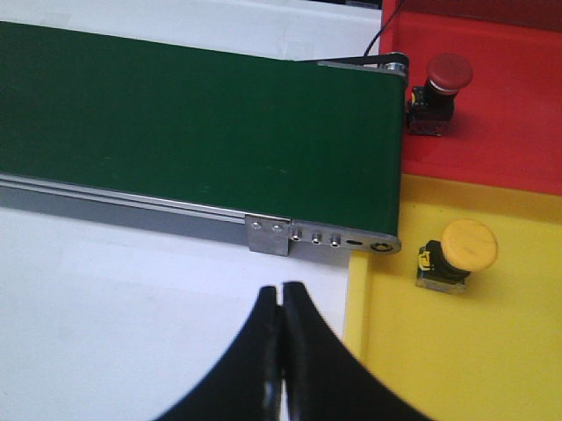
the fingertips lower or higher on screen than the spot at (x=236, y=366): higher
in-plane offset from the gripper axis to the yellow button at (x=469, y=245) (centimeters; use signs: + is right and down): (12.6, 6.2)
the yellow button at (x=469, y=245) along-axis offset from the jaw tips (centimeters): 17.0
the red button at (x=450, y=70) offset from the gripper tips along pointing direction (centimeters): 28.1
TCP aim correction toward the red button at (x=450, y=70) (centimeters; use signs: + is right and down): (13.8, -4.5)
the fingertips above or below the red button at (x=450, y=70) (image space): below
